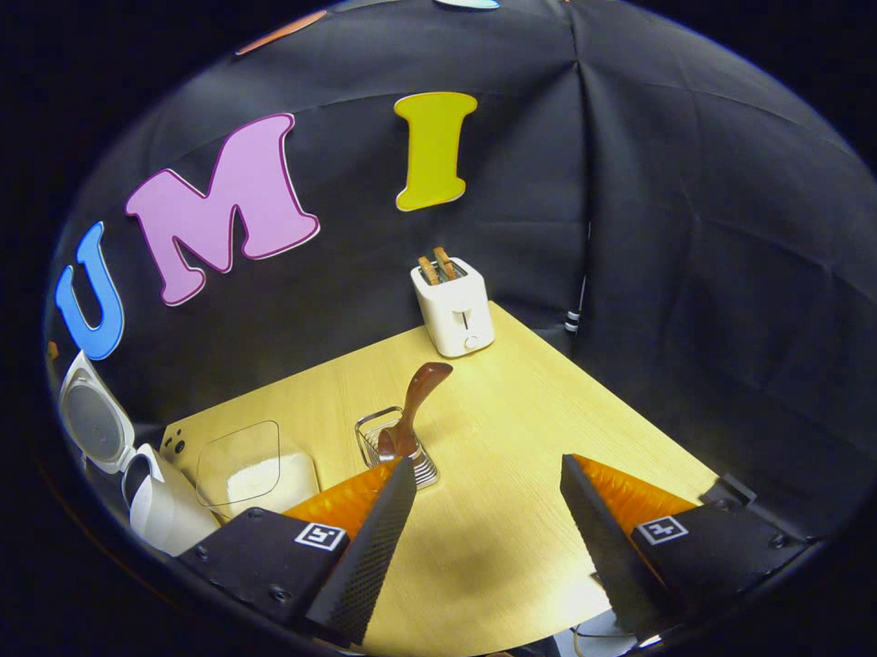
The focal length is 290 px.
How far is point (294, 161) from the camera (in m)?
0.334
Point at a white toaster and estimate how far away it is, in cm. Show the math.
Location: (456, 306)
Opposite edges: (422, 316), (487, 296)
Size in pixels = √((487 − 422)² + (316 − 296)²) = 68 px
Real size ≈ 13.0 cm
Depth = focal length × real size / size in pixels = 290 × 13.0 / 68 = 55.4 cm
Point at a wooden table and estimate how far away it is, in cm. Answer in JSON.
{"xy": [510, 403], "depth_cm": 47.6}
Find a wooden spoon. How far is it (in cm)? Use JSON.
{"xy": [417, 399], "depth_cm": 30.4}
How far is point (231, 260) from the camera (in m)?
0.372
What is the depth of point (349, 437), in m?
0.455
